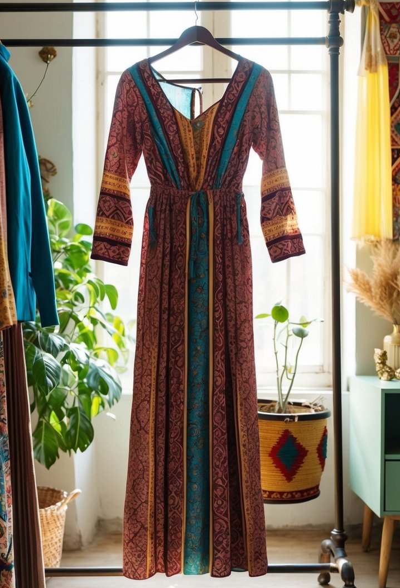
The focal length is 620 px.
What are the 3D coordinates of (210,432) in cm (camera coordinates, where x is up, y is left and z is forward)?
(-38, -3, 171)

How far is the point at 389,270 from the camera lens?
2387 millimetres

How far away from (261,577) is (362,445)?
0.63m

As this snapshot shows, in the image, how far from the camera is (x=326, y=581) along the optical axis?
2280 mm

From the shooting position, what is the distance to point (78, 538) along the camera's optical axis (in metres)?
2.60

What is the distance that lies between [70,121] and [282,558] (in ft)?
6.50

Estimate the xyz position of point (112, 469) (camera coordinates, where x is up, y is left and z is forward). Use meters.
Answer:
(-0.79, 0.40, 2.82)

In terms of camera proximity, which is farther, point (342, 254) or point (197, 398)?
point (342, 254)

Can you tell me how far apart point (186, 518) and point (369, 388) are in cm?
97

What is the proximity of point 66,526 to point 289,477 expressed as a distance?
39.8 inches

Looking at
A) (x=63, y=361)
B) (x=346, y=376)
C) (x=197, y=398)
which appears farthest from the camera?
(x=346, y=376)

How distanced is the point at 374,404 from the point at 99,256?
1.21 m

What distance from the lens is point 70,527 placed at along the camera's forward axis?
2604 millimetres

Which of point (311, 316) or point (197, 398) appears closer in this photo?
point (197, 398)

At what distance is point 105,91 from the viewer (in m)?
2.93

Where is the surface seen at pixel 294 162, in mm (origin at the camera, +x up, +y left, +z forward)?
(625, -450, 2939)

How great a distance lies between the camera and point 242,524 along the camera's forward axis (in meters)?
1.74

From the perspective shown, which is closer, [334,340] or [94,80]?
[334,340]

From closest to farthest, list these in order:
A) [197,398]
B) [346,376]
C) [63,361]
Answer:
1. [197,398]
2. [63,361]
3. [346,376]

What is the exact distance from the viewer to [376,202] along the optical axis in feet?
8.27

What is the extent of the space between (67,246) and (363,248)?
4.13ft

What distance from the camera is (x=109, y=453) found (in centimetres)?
282

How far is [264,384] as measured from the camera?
2.92 metres
